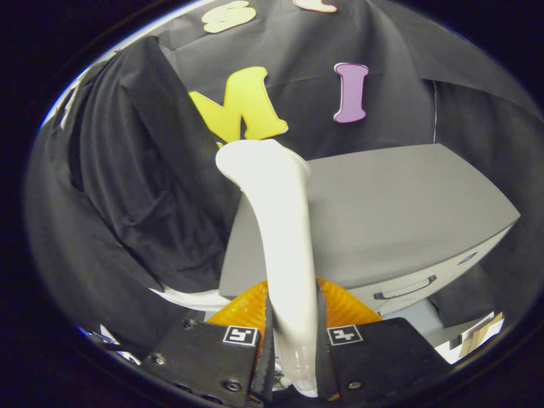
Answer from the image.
- Which has the larger depth value, the spot at pixel (303, 278) or the spot at pixel (341, 107)?
- the spot at pixel (341, 107)
- What distance is the white garment steamer at (284, 238) from the camera at? Round it. Write numbers in words.
- twelve centimetres
- Depth check: is the spot at pixel (384, 143) in front of the spot at pixel (173, 204) from the camera's point of view? (Y/N)
- N
- How far from the camera would you say the grey cabinet at (394, 221) is? Round it. Write numbers in words.
- twenty centimetres
